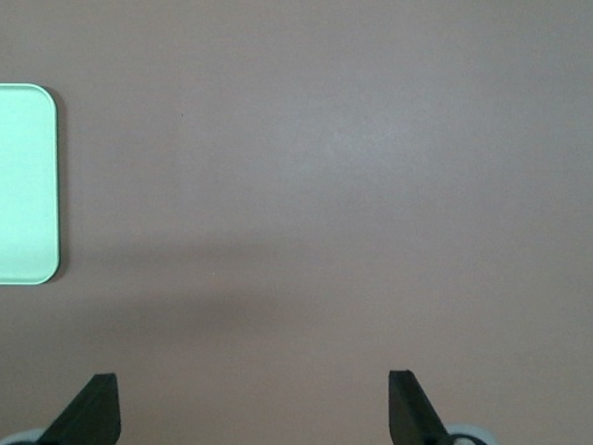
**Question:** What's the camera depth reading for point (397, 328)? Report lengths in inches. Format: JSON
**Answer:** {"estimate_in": 24.9}

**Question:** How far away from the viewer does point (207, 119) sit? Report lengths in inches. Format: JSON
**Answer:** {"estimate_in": 23.7}

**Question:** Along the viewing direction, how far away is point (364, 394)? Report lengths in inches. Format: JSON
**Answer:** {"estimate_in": 25.2}

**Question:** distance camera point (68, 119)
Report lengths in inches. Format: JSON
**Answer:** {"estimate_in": 23.5}

